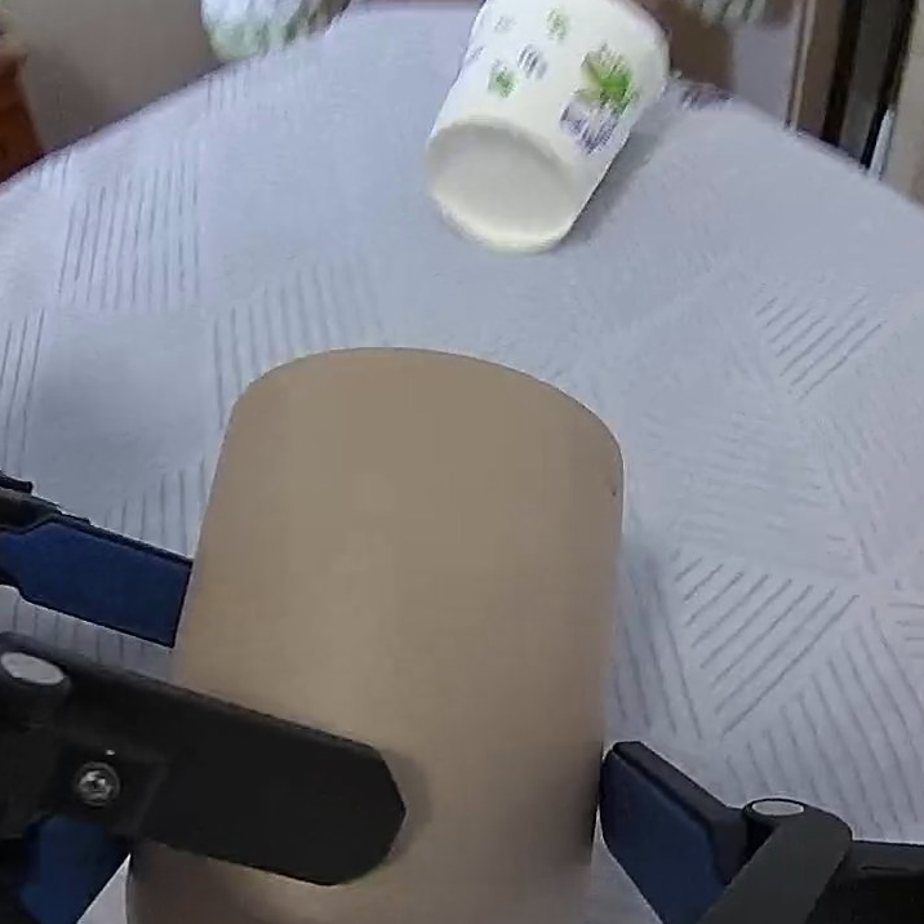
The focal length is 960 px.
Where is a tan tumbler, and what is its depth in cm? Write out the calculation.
Position in the image: (405, 568)
Opposite edges: (174, 669), (603, 720)
Size in the image = √((603 − 174)² + (720 − 669)²) = 432 px
Actual size ≈ 5.9 cm
Depth = focal length × actual size / size in the image = 960 × 5.9 / 432 = 13.1 cm
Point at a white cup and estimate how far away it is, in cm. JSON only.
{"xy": [563, 61], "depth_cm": 27.3}
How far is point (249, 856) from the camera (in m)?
0.103
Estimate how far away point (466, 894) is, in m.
0.107
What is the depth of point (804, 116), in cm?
104.0
